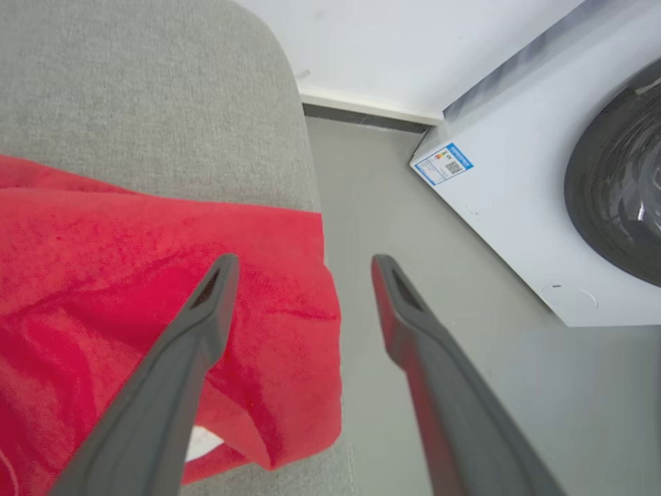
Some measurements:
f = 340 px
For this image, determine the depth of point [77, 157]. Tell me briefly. From where the picture was taken, point [77, 157] is about 168 mm away.
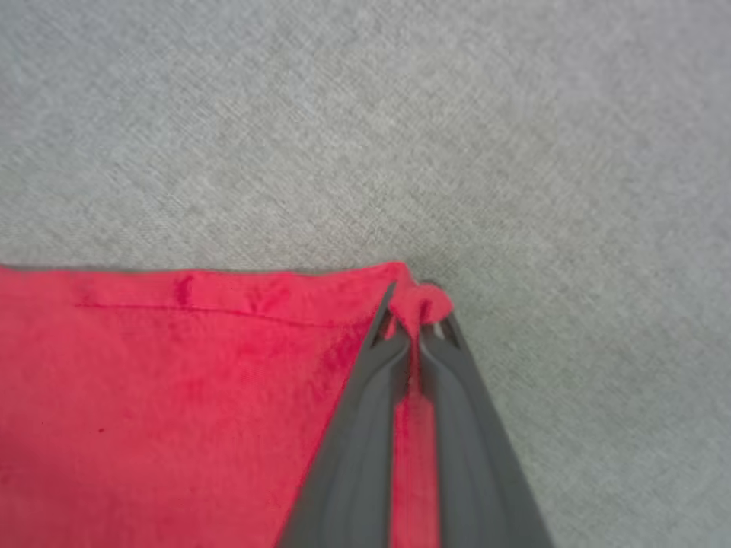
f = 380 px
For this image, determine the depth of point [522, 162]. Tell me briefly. From where the picture was taken, point [522, 162] is about 125 mm away.
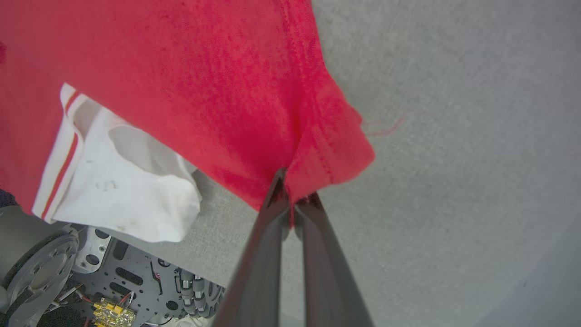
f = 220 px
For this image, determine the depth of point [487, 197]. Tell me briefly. From where the picture was taken, point [487, 197] is about 175 mm away.
